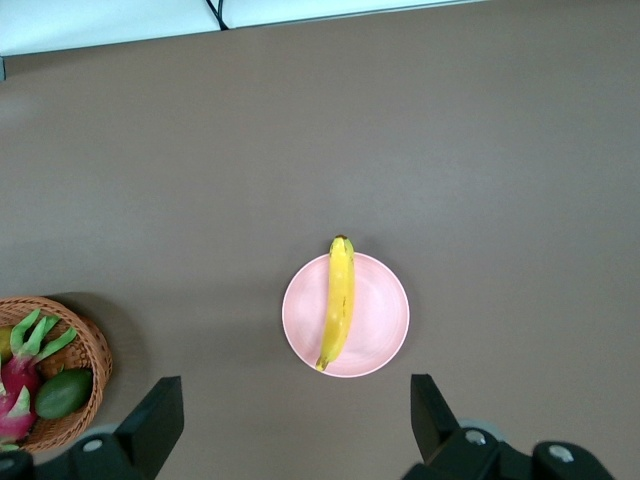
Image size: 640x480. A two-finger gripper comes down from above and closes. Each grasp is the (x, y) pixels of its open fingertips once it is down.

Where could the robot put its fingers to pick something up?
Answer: [[321, 300], [360, 305]]

